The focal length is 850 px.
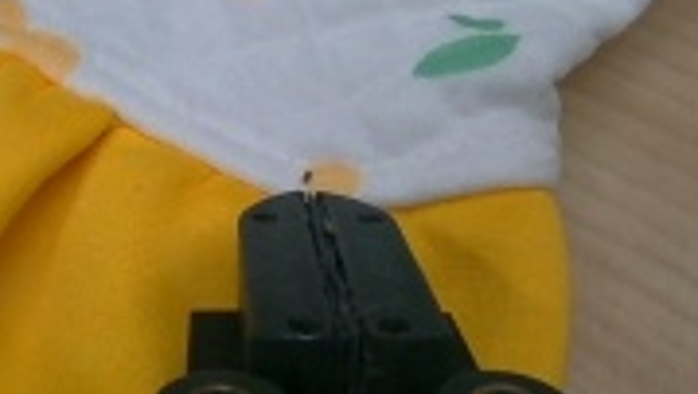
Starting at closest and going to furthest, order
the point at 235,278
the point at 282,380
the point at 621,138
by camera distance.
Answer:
the point at 282,380, the point at 235,278, the point at 621,138

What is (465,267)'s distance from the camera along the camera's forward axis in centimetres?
10.1

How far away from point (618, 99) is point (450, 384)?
0.241 feet

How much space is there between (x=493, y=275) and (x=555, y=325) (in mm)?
12

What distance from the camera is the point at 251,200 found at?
104 mm

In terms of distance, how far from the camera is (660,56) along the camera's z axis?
140 mm

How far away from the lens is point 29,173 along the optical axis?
101mm

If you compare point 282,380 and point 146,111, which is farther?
point 146,111

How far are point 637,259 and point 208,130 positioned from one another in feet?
0.205

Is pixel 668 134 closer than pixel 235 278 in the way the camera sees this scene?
No

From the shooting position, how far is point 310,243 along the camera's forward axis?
91mm

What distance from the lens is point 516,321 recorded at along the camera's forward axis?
98mm

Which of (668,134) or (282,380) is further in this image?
(668,134)

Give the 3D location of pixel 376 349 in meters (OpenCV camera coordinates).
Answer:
(0.002, 0.014, 0.078)

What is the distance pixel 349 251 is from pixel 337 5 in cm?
4.3

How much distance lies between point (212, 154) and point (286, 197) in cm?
1.5

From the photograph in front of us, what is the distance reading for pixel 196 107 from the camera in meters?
0.111

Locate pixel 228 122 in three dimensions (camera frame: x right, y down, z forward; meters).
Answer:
(-0.016, -0.010, 0.111)

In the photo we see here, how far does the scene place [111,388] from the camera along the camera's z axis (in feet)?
0.296

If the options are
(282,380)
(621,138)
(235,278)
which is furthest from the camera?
(621,138)

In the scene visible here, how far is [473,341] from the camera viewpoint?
0.317 feet

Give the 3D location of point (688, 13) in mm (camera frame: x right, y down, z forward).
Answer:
(54, -30, 145)
